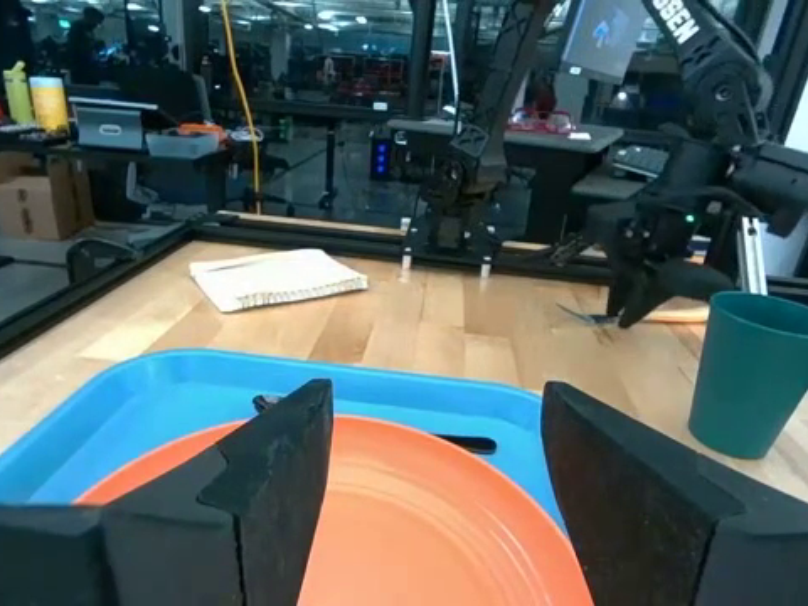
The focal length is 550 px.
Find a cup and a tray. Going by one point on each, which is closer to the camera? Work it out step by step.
Cup: pixel (771, 344), depth ≈ 37.1 cm
Tray: pixel (169, 394), depth ≈ 41.9 cm
Comparison: 37.1 < 41.9
Answer: cup
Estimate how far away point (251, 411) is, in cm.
41.2
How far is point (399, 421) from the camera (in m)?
0.418
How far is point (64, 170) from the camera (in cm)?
300.7
